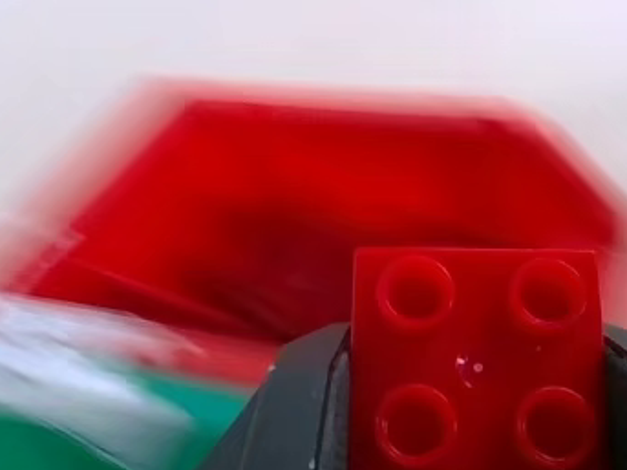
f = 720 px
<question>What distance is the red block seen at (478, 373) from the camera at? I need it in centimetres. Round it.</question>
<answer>9</answer>
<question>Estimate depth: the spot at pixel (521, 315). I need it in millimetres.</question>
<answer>86</answer>
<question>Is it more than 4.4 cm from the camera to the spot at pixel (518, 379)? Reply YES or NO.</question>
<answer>YES</answer>
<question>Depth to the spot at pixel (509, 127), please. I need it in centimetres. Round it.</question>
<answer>23</answer>
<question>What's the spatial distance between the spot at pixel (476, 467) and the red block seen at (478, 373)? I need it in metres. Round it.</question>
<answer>0.01</answer>
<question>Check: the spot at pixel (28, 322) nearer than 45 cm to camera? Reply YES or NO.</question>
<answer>YES</answer>
